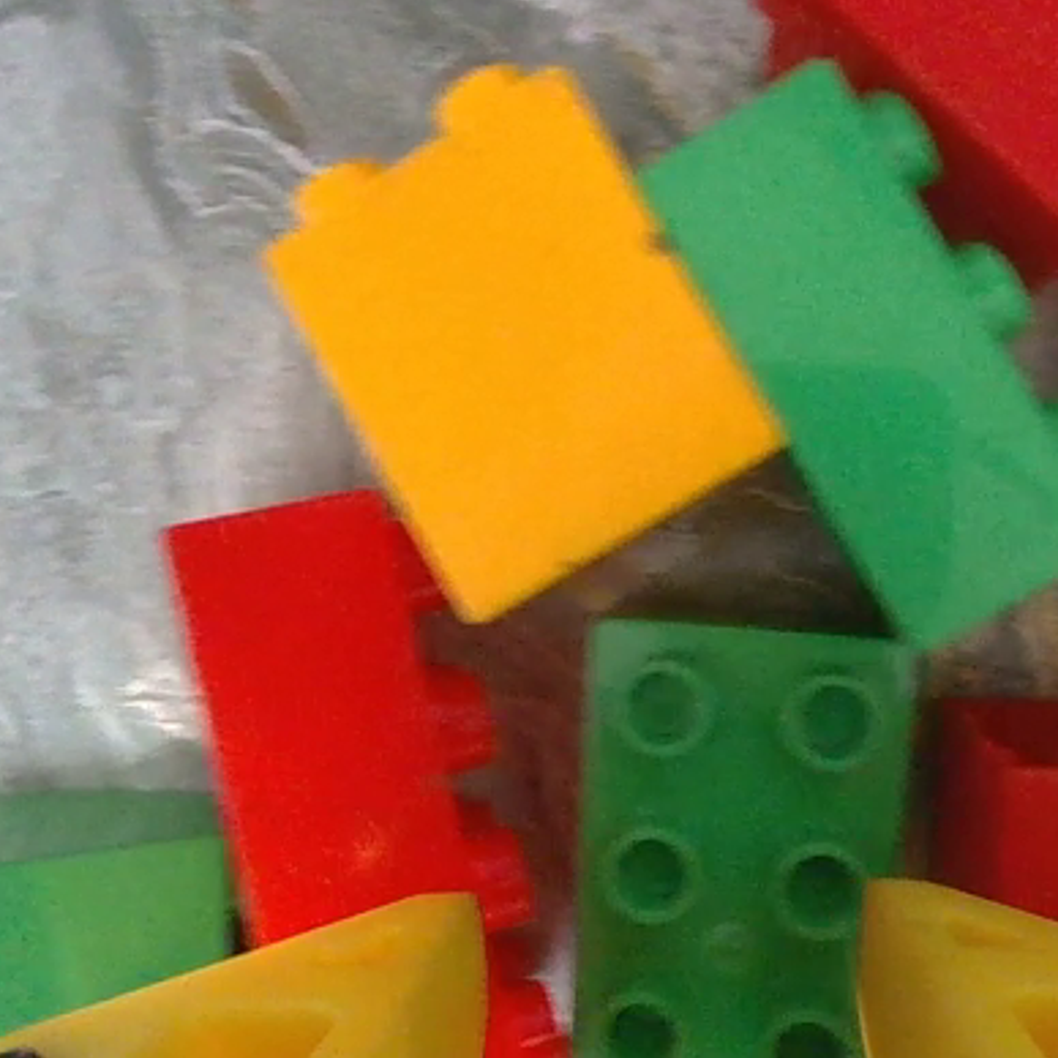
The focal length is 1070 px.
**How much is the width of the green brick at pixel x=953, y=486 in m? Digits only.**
0.024

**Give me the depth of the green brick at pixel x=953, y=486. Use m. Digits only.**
0.089

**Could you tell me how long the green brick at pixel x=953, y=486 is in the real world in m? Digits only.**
0.048

